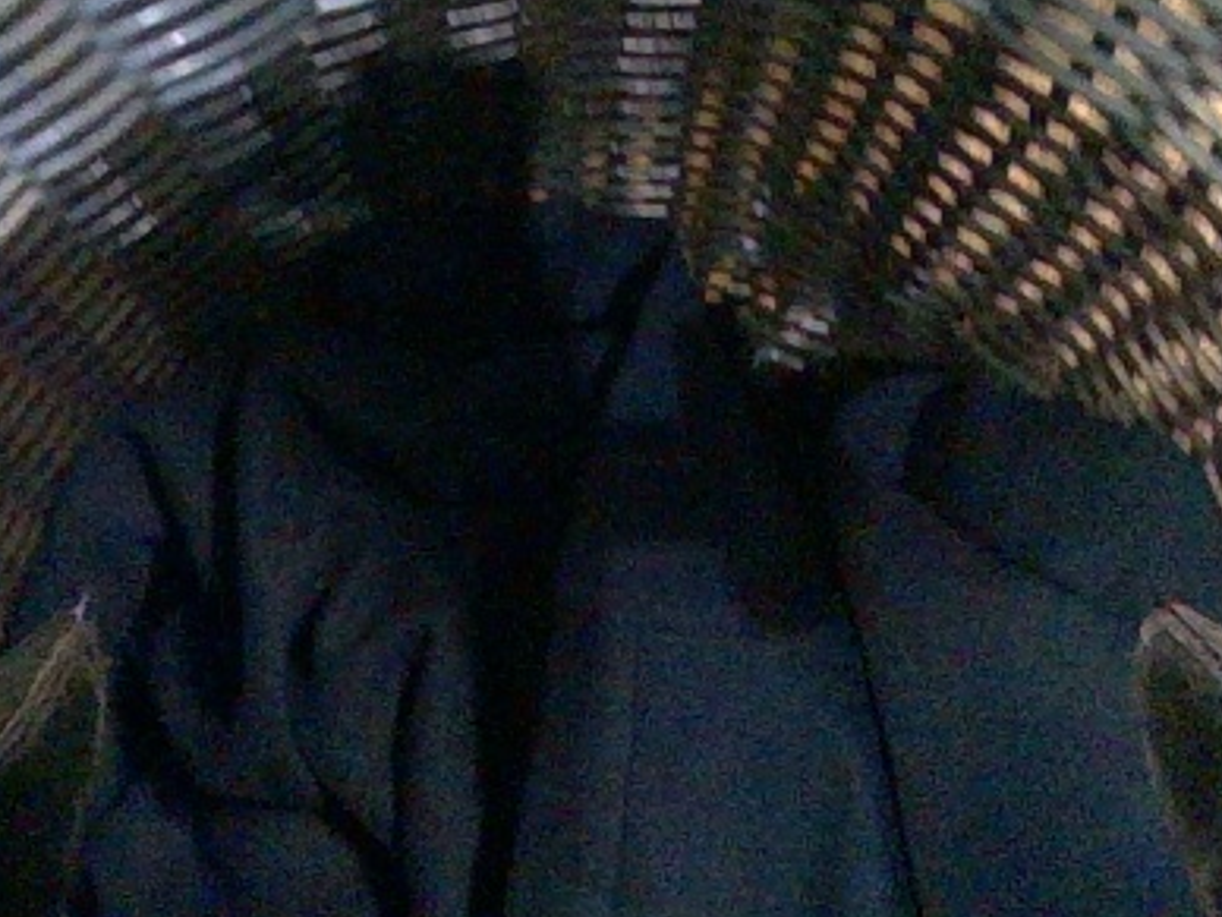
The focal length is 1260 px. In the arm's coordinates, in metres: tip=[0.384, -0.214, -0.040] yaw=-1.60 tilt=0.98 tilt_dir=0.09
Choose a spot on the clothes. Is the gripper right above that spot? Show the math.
Clothes: at (738, 852)
Going straight down, the gripper lands at: (673, 834)
Offset right in the image ~ 0.013 m
Offset up in the image ~ -0.004 m
Image right, in the arm's axes = (cos(yaw), sin(yaw)) = (cos(-1.60), sin(-1.60)) = (-0.029, -1.000)
Image up, in the arm's axes = (-sin(yaw), cos(yaw)) = (1.000, -0.029)
Move = offset right * image right + offset up * image up = 0.013 * (-0.029, -1.000) + (-0.004) * (1.000, -0.029) = (-0.004, -0.013) m
Goal = tip + move = (0.384, -0.214) + (-0.004, -0.013) = (0.380, -0.227) m
Distance to move = sqrt((-0.004)**2 + (-0.013)**2) = 0.014 m
Lined up (within 0.02 m)? 0.014 < 0.02, so yes
